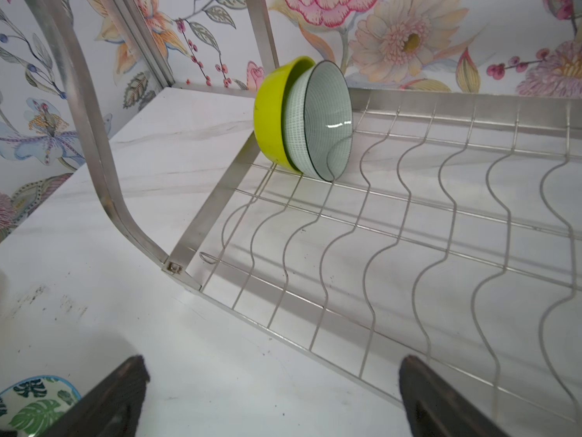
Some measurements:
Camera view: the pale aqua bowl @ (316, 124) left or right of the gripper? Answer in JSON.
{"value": "right"}

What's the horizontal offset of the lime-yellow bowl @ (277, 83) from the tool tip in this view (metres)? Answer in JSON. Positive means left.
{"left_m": -0.011}

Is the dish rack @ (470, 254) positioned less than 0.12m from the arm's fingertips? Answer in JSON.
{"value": false}

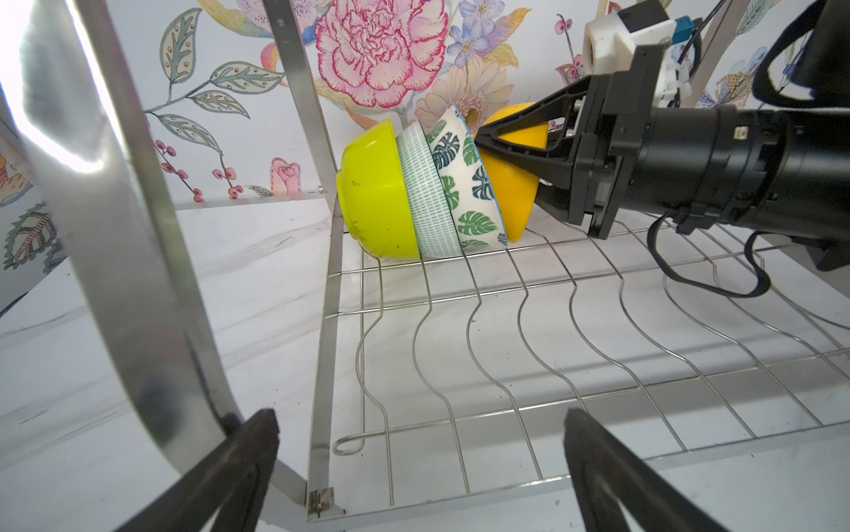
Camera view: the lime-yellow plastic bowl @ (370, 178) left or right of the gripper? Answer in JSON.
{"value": "left"}

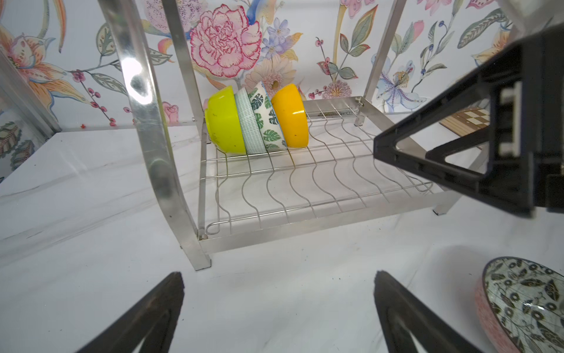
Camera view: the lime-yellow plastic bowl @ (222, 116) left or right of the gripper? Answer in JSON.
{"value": "left"}

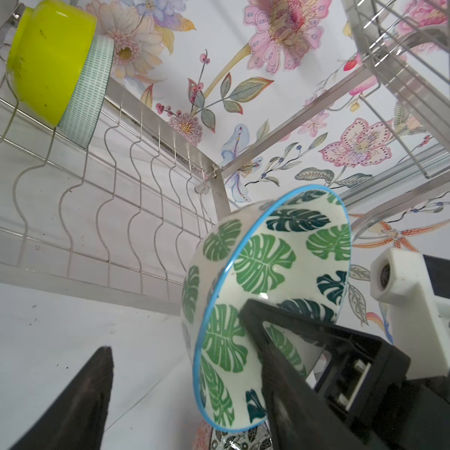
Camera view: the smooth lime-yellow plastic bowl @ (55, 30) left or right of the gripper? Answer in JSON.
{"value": "left"}

